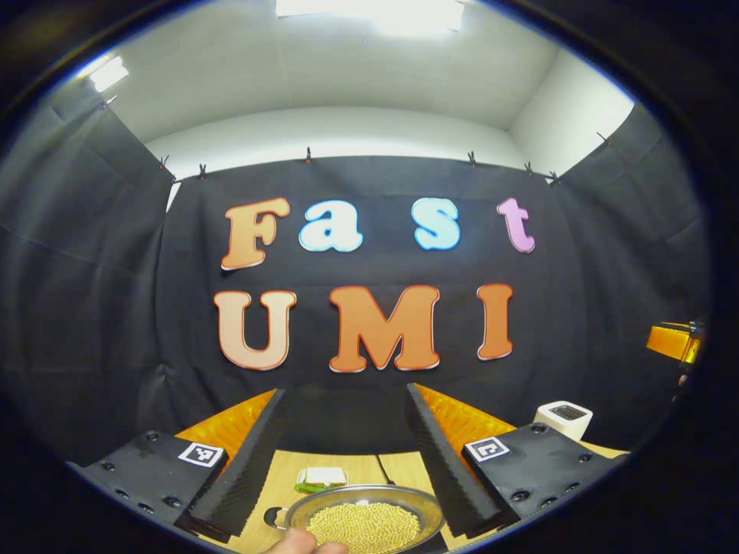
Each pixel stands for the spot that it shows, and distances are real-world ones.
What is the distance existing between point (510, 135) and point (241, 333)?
3110 mm

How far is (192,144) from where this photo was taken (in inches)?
60.89

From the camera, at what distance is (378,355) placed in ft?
2.269

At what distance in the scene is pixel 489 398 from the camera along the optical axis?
0.665 m

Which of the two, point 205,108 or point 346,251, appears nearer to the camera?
point 346,251

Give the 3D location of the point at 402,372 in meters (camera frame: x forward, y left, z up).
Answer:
(0.684, -0.108, -0.320)

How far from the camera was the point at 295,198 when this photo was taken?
33.51 inches

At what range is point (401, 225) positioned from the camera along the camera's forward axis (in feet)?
2.695

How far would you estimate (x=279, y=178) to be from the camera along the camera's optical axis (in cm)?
87.6

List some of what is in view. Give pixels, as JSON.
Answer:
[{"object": "sandwich", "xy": [320, 478]}, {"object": "white toaster", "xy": [564, 418]}]

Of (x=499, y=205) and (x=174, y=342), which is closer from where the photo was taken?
(x=174, y=342)

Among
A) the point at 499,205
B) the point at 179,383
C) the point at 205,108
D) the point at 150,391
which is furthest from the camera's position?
the point at 205,108

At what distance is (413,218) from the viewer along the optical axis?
2.728 ft

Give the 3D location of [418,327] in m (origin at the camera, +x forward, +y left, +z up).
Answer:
(0.716, -0.149, -0.170)

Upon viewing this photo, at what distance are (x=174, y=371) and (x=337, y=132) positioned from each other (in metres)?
2.110

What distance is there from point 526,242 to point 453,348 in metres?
0.551

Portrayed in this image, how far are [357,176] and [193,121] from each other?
227.2 centimetres

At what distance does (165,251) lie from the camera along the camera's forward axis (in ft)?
2.446
